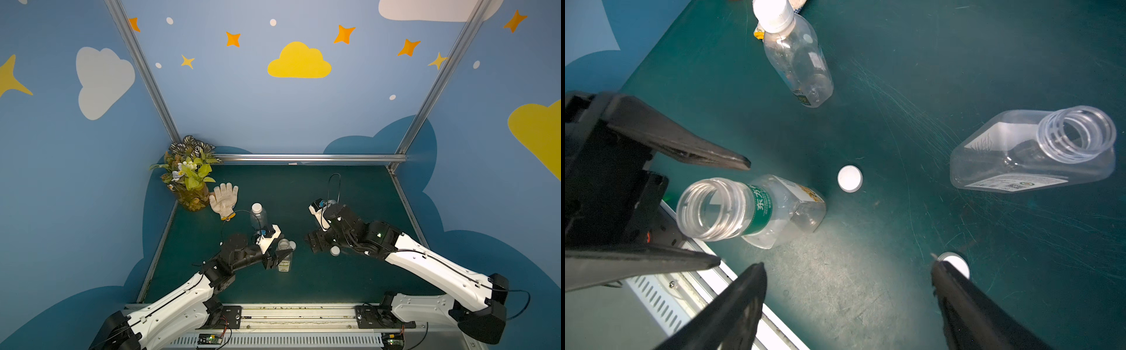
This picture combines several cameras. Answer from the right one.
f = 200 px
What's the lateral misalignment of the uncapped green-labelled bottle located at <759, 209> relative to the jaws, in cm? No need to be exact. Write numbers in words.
Seven centimetres to the left.
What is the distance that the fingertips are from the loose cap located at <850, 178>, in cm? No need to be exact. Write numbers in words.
Twenty-three centimetres.
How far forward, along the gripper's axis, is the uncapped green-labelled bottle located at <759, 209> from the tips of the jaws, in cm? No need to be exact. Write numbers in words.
Seven centimetres.
